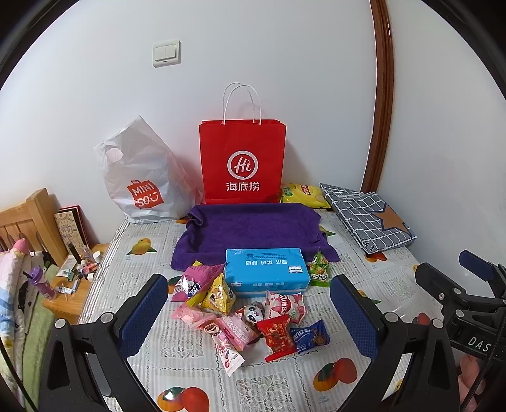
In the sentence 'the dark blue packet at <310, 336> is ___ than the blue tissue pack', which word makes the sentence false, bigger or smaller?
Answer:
bigger
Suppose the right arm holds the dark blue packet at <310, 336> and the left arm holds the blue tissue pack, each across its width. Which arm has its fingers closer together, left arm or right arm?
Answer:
right arm
